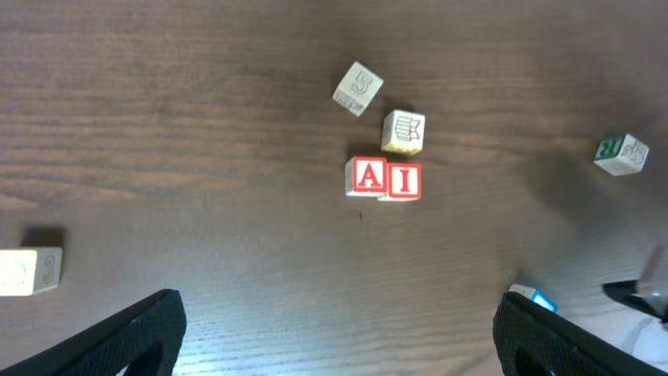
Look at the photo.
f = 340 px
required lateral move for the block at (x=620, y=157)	right
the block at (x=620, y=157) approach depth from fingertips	24.6 centimetres
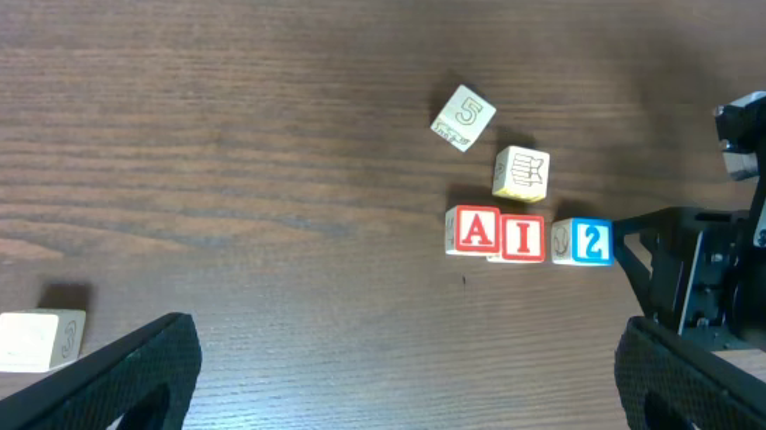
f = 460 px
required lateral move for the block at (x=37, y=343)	left
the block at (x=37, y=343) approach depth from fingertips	10.9 centimetres
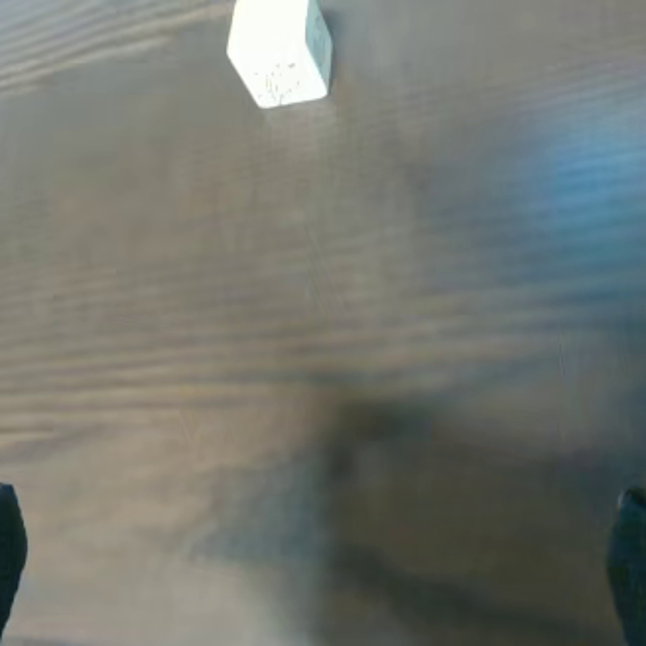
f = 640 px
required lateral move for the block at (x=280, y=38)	left
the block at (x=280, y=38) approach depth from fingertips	17.1 centimetres
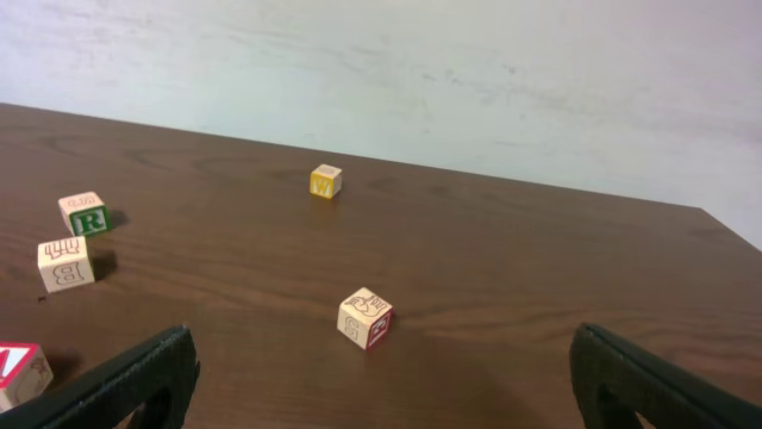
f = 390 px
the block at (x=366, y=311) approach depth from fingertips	16.3 centimetres
